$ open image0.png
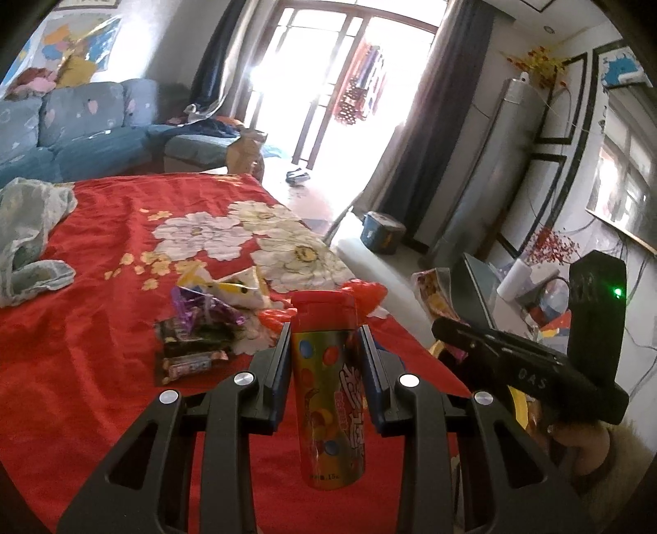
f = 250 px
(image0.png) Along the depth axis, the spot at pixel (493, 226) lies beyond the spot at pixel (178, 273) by 52.1 in.
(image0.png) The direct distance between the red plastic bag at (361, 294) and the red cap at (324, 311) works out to 7.0 in.
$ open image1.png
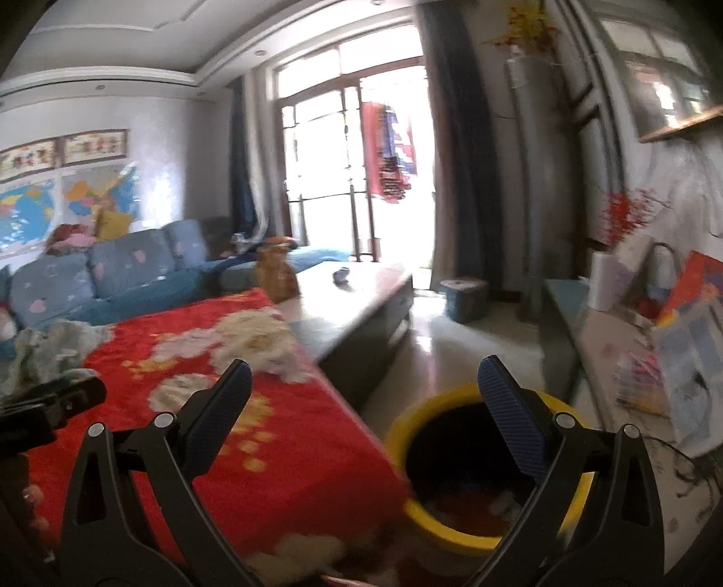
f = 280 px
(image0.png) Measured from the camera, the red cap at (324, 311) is 4.0 in away.
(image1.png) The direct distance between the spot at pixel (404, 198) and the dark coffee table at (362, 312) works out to 87.1 in.
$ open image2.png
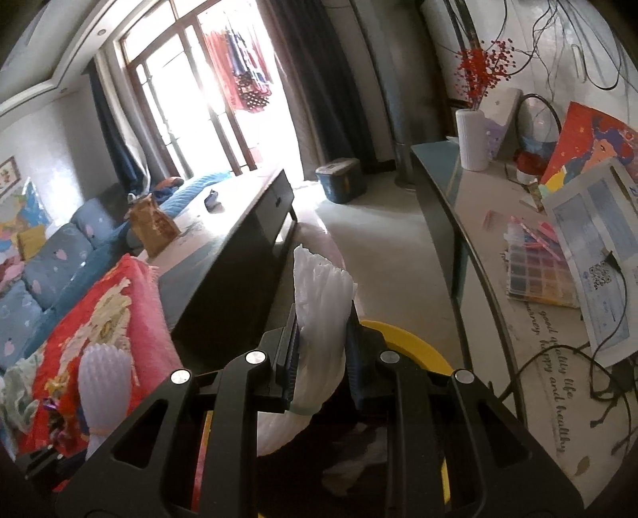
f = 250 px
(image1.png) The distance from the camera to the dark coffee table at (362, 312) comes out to 39.1 in.
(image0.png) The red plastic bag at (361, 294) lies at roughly 10.8 in from the camera.
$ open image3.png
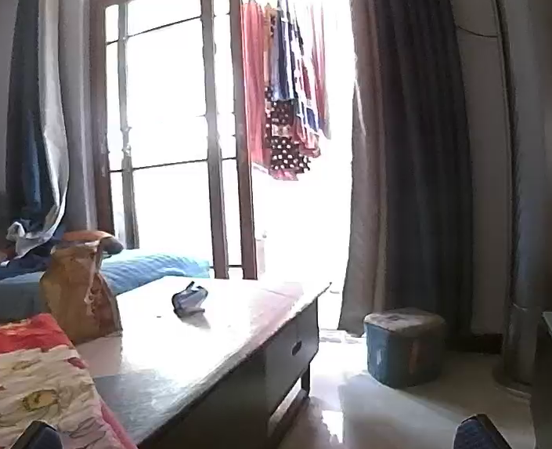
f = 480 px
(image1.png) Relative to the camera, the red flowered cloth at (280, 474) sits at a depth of 7.5 in.
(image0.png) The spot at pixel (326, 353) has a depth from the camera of 3.7 in.
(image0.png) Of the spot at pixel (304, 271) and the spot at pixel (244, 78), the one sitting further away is the spot at pixel (244, 78).
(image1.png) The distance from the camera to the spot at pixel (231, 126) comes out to 98.1 in.
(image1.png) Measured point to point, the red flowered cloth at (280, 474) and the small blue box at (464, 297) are 65.2 in apart.
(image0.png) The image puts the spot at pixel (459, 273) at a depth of 48.2 in.
